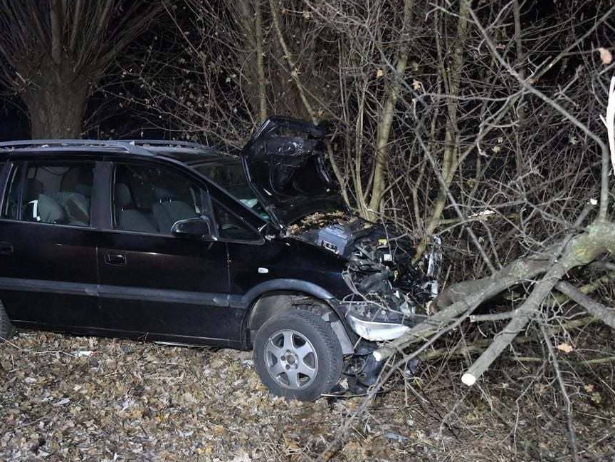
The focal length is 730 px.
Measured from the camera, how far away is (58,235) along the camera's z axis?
641cm

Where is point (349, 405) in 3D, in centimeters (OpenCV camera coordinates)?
(32, 135, 568)

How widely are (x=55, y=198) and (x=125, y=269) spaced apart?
104 cm

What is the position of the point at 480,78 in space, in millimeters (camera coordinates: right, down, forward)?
(1794, -1579, 7567)

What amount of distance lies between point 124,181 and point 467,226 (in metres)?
2.96

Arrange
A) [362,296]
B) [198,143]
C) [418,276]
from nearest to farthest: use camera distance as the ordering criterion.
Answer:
[362,296] → [418,276] → [198,143]

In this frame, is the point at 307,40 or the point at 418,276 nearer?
the point at 418,276

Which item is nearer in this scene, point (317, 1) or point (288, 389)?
point (288, 389)

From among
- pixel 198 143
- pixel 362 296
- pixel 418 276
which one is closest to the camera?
pixel 362 296

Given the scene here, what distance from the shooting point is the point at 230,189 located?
6.35 metres

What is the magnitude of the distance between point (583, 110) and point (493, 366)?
94.4 inches

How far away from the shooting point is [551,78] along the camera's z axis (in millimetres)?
8416

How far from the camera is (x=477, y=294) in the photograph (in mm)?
4929

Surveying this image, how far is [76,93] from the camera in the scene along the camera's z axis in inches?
433

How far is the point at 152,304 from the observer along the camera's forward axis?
6.15 metres

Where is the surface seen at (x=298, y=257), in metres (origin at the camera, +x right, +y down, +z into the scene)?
(-0.07, 0.21, 5.76)

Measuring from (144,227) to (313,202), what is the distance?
1.48 meters

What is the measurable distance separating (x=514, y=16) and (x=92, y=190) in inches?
174

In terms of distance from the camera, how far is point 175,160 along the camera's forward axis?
20.6 ft

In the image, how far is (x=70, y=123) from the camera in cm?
1094

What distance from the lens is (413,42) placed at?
273 inches

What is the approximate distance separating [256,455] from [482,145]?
390 centimetres

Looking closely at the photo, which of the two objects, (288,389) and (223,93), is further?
(223,93)
